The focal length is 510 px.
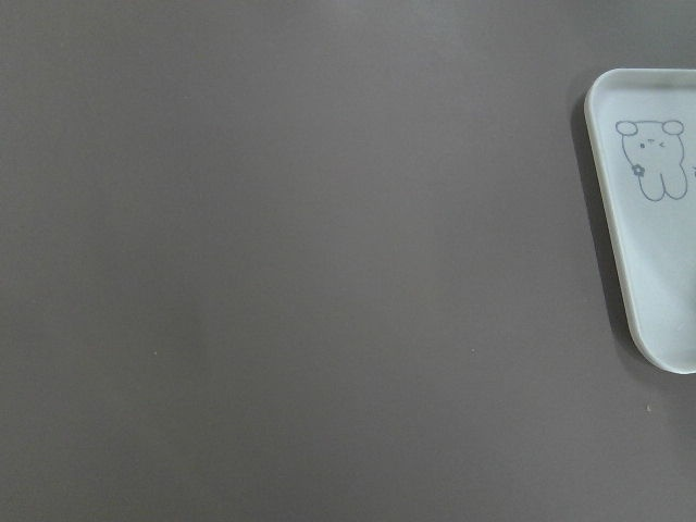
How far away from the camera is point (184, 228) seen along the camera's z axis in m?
0.30

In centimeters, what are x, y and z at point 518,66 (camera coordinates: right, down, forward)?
(12.3, -14.3, 36.7)

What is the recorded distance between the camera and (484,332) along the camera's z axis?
32.2 centimetres

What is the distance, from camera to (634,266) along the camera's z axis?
351 millimetres

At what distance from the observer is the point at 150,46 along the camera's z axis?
318mm

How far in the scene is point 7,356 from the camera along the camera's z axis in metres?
0.27

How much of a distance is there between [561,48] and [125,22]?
306 millimetres

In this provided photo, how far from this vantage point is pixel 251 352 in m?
0.29

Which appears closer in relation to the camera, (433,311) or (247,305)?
(247,305)

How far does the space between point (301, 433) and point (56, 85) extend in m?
0.25

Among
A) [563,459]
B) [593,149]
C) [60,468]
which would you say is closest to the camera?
[60,468]

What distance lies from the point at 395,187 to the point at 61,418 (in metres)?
0.23

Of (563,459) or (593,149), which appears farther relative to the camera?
(593,149)

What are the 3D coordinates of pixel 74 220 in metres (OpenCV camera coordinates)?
(-0.157, -0.025, 0.289)

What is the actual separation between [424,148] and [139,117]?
0.595 feet

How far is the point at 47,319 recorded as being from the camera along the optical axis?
276 millimetres

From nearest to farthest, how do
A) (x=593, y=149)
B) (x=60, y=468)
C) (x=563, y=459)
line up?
(x=60, y=468) → (x=563, y=459) → (x=593, y=149)

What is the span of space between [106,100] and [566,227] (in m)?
0.31

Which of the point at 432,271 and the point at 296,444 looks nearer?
the point at 296,444

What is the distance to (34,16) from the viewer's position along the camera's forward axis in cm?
30.8

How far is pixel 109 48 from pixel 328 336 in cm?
22.4

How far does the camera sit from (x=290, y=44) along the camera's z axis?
1.103 feet

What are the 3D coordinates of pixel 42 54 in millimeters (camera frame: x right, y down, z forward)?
(-185, -126, 304)
